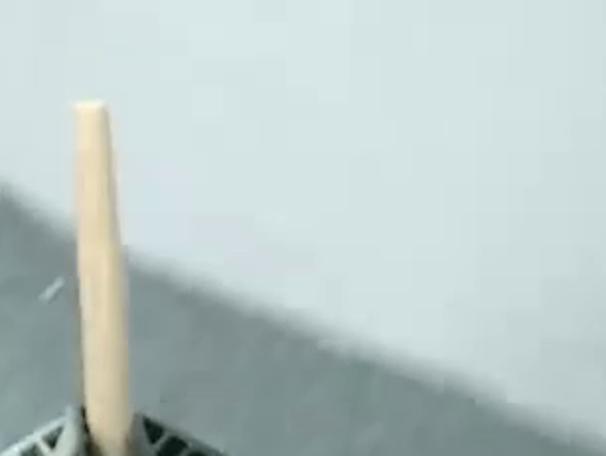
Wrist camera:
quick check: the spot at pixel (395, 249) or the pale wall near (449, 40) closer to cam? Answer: pale wall near (449, 40)
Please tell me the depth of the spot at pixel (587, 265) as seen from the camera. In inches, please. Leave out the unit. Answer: 18
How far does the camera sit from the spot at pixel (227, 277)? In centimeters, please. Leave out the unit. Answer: 54
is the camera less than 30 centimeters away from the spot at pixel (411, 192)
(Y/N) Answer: N.
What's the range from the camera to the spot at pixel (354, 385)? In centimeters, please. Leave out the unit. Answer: 47
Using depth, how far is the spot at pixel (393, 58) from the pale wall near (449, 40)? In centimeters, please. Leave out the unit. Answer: 3
